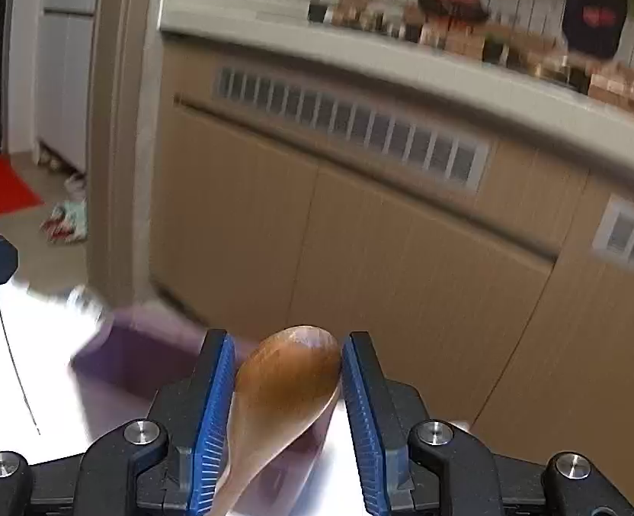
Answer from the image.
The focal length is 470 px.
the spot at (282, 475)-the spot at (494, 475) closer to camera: The spot at (494, 475).
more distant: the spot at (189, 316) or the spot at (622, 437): The spot at (189, 316).
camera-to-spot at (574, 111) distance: 0.524 m.
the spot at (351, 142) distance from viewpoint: 0.779 m.
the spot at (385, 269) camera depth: 0.810 m.
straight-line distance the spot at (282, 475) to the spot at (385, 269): 0.553 m.
